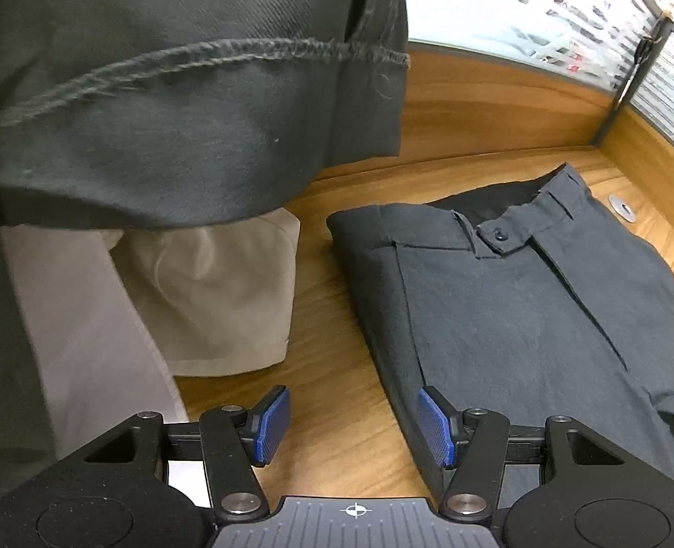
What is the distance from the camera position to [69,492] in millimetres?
51

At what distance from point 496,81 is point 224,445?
16.50 inches

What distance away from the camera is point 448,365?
236 millimetres

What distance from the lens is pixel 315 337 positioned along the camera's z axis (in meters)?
0.243

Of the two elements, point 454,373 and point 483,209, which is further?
point 483,209

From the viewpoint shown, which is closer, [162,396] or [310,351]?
[162,396]

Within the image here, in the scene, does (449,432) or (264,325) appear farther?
(264,325)

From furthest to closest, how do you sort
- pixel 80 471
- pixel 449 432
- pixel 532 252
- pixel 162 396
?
1. pixel 532 252
2. pixel 162 396
3. pixel 449 432
4. pixel 80 471

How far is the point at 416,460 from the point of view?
0.653 ft

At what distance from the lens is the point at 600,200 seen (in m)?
0.474

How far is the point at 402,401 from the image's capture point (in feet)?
0.713

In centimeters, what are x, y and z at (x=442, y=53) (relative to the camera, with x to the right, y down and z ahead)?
(9.0, -19.8, 29.2)

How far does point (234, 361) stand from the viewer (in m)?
0.216

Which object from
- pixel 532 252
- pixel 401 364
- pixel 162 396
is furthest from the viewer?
pixel 532 252

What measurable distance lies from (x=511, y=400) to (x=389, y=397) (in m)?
0.087

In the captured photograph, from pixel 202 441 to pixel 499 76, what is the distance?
0.423 metres

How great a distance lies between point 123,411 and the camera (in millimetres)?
171

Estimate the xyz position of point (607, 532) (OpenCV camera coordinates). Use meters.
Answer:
(0.044, 0.042, 0.040)

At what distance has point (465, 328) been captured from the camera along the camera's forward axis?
0.845 ft

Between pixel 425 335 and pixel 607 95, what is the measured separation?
0.601 metres

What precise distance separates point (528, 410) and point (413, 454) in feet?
0.306

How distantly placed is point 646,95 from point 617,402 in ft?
2.041

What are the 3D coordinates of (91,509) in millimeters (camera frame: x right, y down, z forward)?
(-44, 40, 48)
